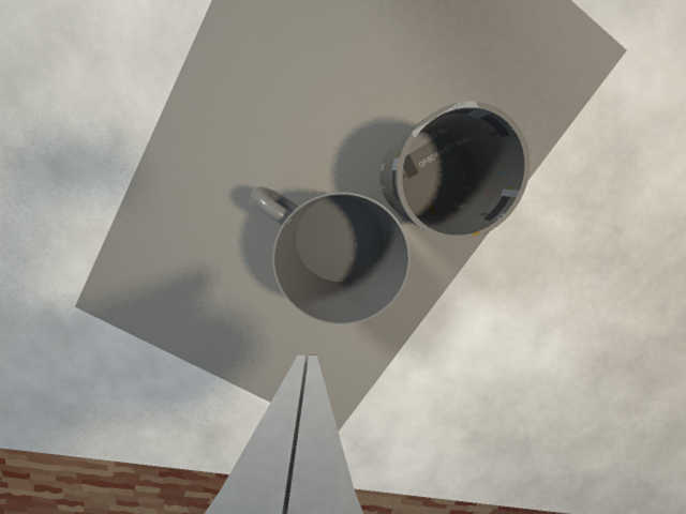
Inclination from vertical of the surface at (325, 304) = 4 deg
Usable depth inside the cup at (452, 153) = 7 centimetres
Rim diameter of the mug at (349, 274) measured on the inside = 8 centimetres
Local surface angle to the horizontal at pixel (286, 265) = 86 deg
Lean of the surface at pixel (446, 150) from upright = 90 deg
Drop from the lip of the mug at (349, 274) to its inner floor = 7 centimetres
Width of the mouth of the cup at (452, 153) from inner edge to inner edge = 7 centimetres
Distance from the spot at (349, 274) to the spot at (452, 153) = 13 centimetres
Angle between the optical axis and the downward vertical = 15 deg
